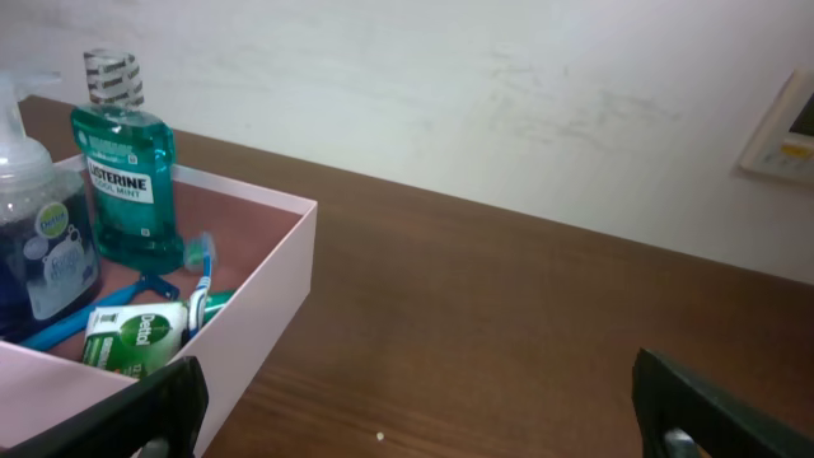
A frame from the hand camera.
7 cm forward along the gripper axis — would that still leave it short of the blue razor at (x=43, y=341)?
Yes.
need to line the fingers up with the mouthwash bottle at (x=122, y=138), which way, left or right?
The answer is left.
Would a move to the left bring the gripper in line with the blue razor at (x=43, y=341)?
Yes.
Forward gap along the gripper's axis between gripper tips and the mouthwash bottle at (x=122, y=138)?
Estimated 21.8 cm.
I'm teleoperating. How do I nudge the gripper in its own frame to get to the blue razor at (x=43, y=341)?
Move 23.8 cm to the left, 10.9 cm down and 14.1 cm forward.
